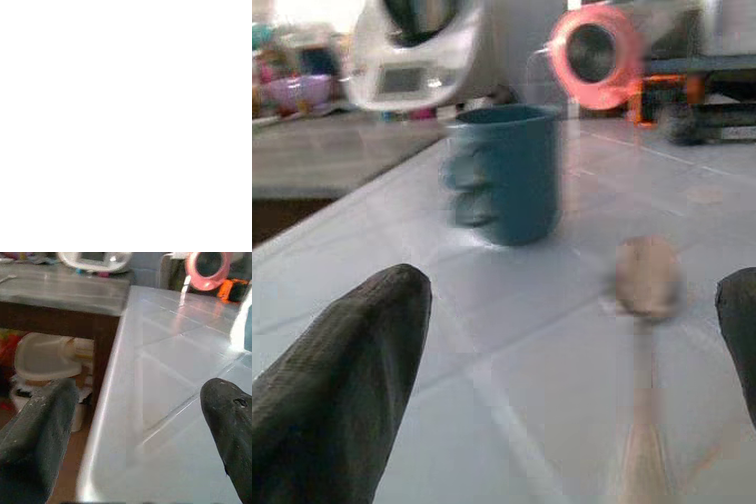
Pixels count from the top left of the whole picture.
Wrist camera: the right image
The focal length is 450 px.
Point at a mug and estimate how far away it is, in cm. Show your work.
Pixel: (505, 170)
Endpoints: (442, 176), (559, 174)
Span in the image = sqrt((559 - 442)**2 + (176 - 174)**2) = 117 px
Physical span ~ 8.0 cm
Depth = focal length * physical span / span in the image = 450 * 8.0 / 117 = 30.8 cm
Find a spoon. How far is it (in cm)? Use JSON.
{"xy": [645, 287], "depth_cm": 24.9}
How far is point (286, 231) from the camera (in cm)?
40.1
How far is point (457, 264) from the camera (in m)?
0.31
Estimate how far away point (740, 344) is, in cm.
9.4
